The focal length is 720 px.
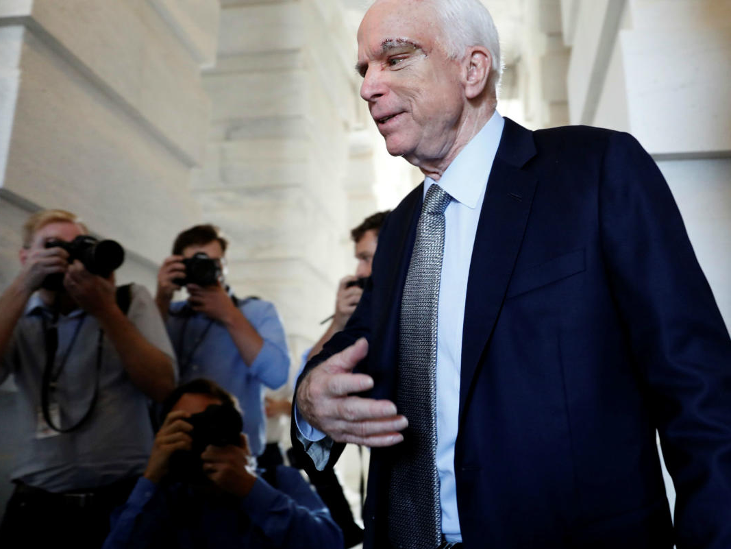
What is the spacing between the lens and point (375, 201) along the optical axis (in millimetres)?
7865

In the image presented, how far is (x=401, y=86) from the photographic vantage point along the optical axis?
1.21 meters

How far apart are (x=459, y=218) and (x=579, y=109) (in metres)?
1.42

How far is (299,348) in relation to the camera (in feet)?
14.5

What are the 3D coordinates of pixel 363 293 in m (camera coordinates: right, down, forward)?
(0.00, 0.04, 1.36)

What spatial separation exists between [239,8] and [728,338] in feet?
14.7

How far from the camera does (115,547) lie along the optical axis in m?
1.71

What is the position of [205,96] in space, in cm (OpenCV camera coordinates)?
(-70, -78, 314)

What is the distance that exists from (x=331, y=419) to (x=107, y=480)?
3.77 ft

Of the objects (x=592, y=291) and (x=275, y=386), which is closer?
(x=592, y=291)

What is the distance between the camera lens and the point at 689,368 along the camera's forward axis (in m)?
0.89

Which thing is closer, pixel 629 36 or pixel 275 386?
pixel 629 36

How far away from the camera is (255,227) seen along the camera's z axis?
179 inches

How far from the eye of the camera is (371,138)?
774 centimetres

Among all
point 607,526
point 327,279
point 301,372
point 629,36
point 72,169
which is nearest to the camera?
point 607,526

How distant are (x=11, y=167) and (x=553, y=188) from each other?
4.75 feet

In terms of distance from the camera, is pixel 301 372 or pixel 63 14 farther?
pixel 63 14

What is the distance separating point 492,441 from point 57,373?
4.58 ft

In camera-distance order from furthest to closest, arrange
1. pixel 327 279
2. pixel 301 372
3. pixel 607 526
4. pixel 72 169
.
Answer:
pixel 327 279, pixel 72 169, pixel 301 372, pixel 607 526

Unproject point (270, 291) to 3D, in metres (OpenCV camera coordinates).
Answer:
(-0.60, 0.11, 4.47)

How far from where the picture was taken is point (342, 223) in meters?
6.10

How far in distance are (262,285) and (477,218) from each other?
136 inches

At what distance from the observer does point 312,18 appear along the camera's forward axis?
5.05 metres
